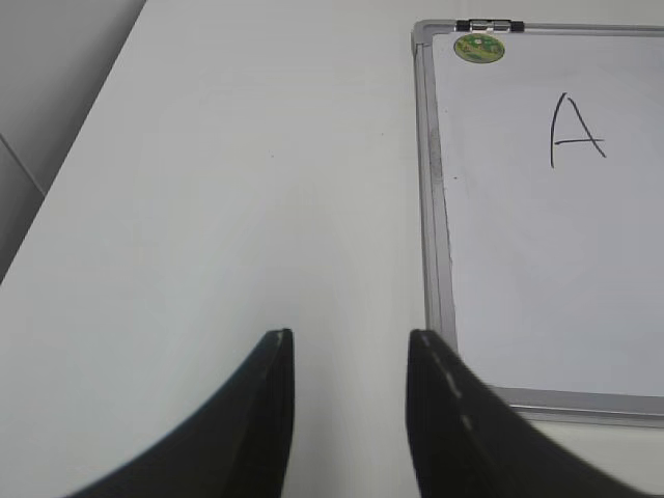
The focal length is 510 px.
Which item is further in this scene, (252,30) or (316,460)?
(252,30)

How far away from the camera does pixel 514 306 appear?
0.37 m

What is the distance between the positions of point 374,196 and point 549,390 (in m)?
0.20

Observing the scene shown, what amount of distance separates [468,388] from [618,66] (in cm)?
54.9

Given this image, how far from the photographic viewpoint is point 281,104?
0.52 meters

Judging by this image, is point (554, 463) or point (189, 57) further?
point (189, 57)

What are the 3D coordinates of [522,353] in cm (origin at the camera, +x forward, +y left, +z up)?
(34.8, -12.9, -8.2)

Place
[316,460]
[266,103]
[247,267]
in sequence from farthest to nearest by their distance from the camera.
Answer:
[266,103]
[247,267]
[316,460]

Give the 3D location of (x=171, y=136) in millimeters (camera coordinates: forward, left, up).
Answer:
(499, 156, 93)

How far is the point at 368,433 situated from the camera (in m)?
0.32

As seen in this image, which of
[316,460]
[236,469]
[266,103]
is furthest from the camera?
[266,103]

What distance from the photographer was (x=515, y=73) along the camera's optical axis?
1.733 ft

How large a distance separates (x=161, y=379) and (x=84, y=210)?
181 millimetres

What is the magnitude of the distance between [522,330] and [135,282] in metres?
0.29

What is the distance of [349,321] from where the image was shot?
370mm

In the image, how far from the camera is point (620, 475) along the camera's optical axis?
0.30 meters

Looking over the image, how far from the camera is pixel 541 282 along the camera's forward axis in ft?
1.25

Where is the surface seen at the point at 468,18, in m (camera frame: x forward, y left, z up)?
(0.596, -0.158, 0.248)

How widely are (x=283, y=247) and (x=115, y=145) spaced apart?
0.691 ft

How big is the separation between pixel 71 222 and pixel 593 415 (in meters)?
0.42

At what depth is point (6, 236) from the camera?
48.5cm

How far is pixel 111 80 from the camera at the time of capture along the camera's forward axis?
557mm

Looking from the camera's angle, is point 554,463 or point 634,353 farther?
point 634,353
